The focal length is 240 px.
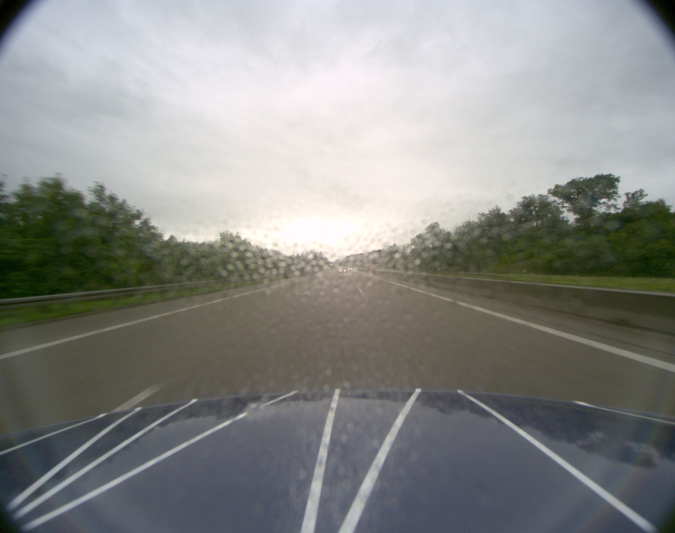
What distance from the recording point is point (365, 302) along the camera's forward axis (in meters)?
11.2

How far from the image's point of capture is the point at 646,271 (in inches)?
1890

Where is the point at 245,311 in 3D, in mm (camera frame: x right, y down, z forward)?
(-3725, 1826, 9581)

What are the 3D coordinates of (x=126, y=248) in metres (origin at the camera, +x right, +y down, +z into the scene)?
(-14.90, -1.28, 16.88)

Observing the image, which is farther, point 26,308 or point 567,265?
point 567,265

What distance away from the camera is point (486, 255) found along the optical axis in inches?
3020

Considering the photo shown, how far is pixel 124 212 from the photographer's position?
1915 centimetres

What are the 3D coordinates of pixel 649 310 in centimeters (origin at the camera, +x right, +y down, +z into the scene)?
(698, 99, 532)

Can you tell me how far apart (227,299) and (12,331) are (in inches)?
294

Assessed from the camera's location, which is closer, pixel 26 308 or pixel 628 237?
pixel 26 308

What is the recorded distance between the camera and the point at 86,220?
13.5 m

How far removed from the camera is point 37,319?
7.73m

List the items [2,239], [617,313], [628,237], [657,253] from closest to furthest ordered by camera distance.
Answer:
[617,313], [2,239], [657,253], [628,237]

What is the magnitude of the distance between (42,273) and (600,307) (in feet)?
72.4

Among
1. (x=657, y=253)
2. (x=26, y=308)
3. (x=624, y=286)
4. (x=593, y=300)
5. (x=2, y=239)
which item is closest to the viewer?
(x=593, y=300)

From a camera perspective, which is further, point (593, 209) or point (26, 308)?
point (593, 209)

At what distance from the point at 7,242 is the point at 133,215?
35.9 ft

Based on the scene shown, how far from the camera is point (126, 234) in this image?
1693cm

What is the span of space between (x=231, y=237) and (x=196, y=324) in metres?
29.9

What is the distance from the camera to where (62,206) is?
44.5 feet

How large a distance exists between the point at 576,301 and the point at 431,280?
12.0 metres

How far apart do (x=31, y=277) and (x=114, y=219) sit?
9.07 m

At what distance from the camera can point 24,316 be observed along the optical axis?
26.7 feet
